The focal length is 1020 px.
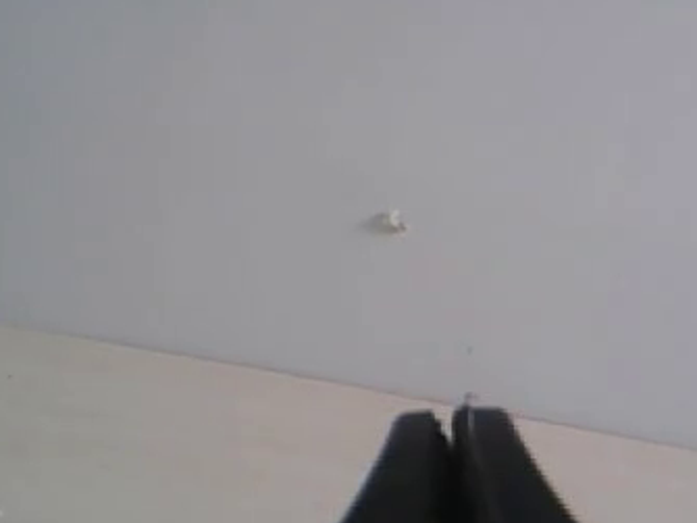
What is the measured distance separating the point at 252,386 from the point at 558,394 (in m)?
0.23

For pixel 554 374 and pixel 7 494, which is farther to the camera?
pixel 554 374

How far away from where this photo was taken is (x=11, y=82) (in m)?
0.66

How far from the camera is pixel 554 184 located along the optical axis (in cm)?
71.4

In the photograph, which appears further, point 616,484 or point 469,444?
point 616,484

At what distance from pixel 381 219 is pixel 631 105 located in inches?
7.57

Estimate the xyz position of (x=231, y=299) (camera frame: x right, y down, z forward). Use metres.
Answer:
(-0.080, 0.026, 0.724)

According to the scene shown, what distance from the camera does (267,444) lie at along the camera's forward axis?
0.64 m

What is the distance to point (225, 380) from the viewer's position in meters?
0.71

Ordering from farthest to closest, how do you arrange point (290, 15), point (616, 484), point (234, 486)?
point (616, 484) > point (290, 15) > point (234, 486)

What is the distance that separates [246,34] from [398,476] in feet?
1.92

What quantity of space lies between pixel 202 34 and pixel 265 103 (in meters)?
0.06

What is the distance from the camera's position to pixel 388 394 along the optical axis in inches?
29.85

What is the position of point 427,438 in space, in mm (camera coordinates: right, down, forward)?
(8, 19, 108)

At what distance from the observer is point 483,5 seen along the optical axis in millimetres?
662

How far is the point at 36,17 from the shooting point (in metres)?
0.64

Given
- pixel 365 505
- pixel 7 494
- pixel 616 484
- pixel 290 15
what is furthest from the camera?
pixel 616 484

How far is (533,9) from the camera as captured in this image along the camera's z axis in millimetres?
666

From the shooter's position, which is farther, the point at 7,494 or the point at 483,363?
the point at 483,363

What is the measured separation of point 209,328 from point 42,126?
175mm

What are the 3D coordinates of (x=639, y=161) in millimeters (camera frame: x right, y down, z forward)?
(208, -71, 714)

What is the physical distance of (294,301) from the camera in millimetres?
729

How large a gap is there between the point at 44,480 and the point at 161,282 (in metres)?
0.19
